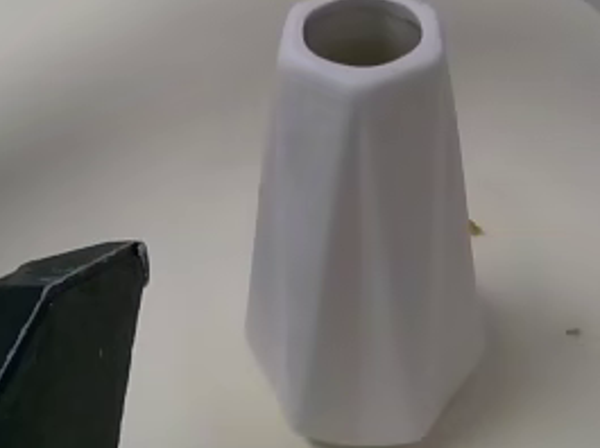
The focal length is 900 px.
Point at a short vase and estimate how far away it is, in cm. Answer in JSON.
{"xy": [367, 216], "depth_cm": 23.4}
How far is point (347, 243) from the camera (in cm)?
24.1
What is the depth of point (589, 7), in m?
0.48
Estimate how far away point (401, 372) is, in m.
0.27
